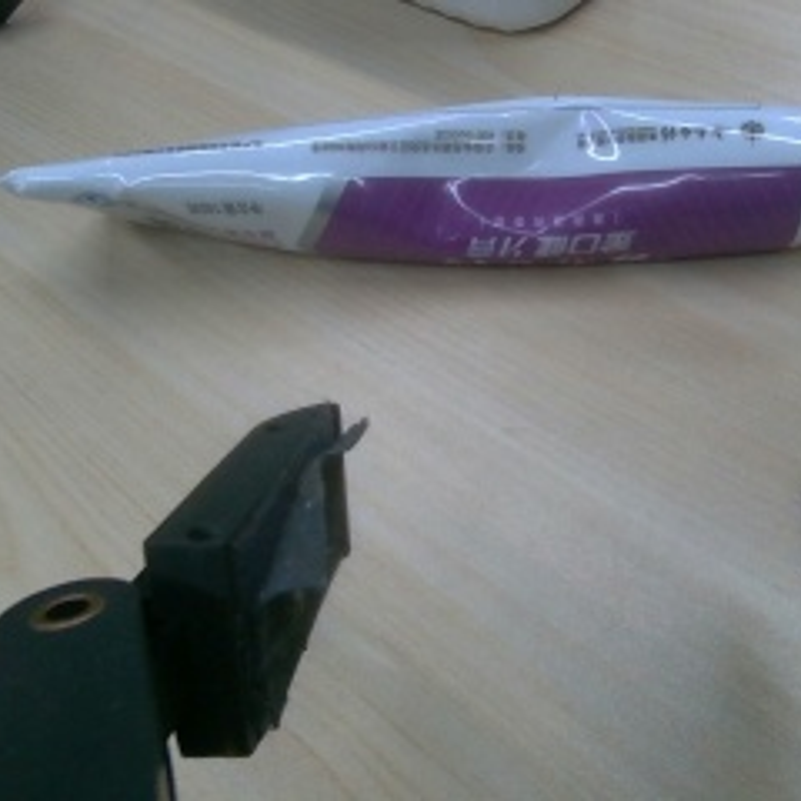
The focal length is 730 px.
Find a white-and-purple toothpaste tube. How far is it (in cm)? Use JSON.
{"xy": [508, 185], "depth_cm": 15.7}
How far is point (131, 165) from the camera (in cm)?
15.6
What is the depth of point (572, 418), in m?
0.152
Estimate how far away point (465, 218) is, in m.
0.159
